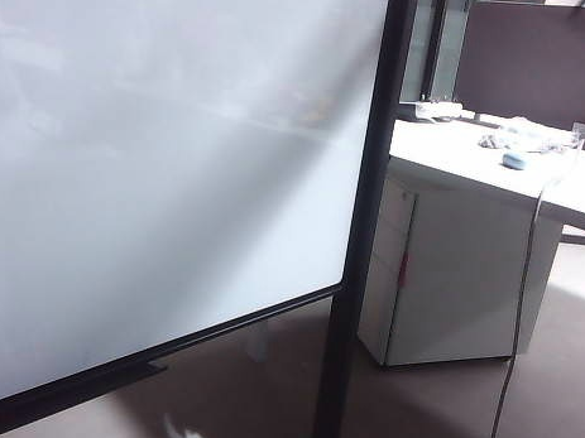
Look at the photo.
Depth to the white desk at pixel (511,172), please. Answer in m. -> 1.144 metres.
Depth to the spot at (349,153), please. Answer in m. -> 0.702 metres.
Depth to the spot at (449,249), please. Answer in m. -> 1.587 metres.
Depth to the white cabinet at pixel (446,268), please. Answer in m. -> 1.611 metres.
